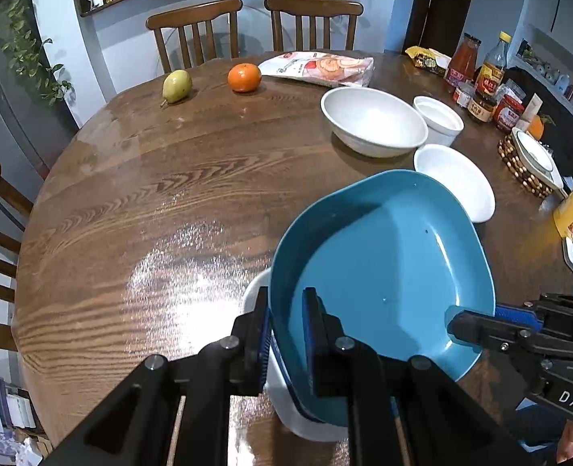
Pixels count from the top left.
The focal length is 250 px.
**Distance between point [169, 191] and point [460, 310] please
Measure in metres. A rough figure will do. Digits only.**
0.31

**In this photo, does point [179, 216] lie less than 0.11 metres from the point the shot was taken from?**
Nope.

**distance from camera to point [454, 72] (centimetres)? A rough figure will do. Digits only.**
41

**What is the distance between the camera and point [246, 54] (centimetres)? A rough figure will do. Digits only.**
114

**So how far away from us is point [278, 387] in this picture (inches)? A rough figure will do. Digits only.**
6

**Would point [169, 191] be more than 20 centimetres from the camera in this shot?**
Yep.

